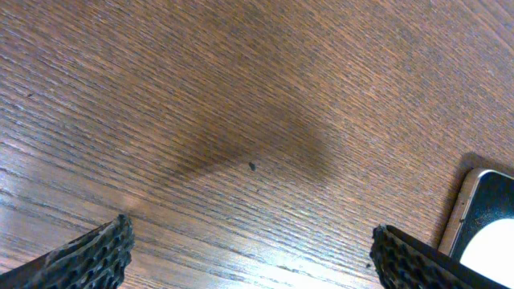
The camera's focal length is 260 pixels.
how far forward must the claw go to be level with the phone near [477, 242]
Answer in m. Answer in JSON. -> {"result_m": 0.027}
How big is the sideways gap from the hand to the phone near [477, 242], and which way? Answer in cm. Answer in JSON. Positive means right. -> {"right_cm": 11.4}
